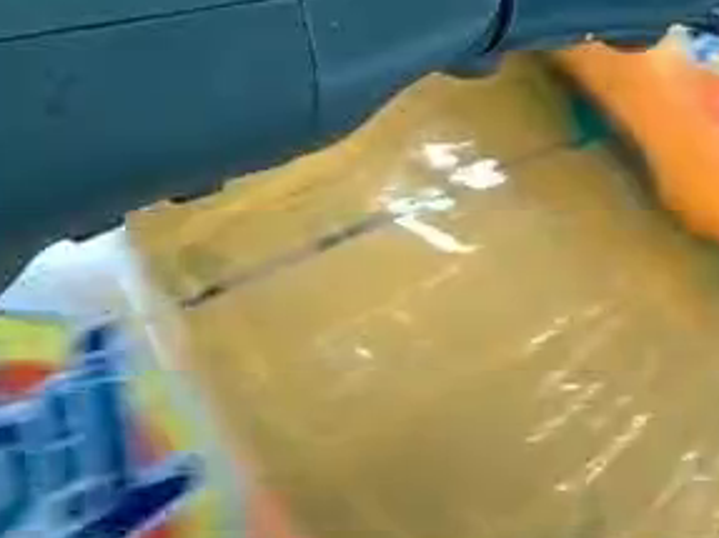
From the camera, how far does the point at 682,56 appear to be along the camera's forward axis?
18.50 inches

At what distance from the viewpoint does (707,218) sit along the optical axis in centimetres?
46.7

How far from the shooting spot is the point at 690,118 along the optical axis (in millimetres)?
460

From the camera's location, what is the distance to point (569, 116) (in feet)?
1.666
